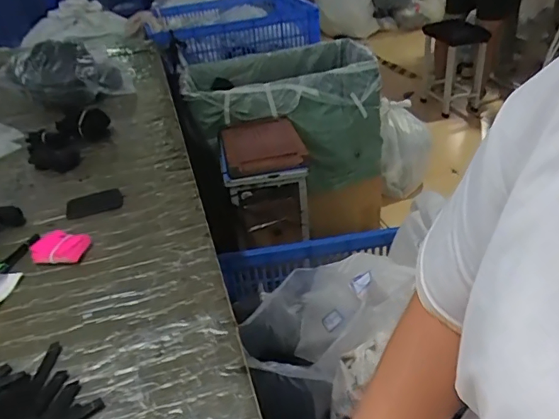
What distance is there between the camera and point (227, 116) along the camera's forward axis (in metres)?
1.521

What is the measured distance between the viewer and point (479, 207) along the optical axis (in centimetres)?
30.2

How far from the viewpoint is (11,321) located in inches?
22.50

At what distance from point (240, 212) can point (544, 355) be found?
1152 mm

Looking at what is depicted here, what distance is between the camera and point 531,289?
21.6 centimetres

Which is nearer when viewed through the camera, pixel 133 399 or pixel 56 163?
pixel 133 399

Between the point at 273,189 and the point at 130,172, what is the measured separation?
53.7cm

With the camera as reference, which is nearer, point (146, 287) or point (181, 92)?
point (146, 287)

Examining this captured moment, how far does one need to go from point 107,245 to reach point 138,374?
0.251m

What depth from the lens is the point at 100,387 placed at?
1.561ft

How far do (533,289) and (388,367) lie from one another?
0.187 meters

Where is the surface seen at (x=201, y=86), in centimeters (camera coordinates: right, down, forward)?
(-28.3, -44.4, 171.5)

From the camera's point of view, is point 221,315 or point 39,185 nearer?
point 221,315

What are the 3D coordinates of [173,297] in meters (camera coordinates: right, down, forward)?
(-0.129, 0.107, 0.576)

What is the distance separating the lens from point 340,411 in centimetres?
62.7

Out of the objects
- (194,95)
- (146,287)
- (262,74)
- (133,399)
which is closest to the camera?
(133,399)

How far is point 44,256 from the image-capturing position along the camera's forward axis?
660mm

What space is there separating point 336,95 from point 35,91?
92.4 centimetres

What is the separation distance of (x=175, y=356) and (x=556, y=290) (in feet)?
1.287

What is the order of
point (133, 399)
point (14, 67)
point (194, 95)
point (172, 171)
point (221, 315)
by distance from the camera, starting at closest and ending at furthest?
point (133, 399) → point (221, 315) → point (172, 171) → point (14, 67) → point (194, 95)

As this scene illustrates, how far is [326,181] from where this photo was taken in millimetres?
1702

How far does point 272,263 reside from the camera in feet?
3.091

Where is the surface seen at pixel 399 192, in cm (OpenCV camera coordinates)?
(54.0, -7.8, 213.9)
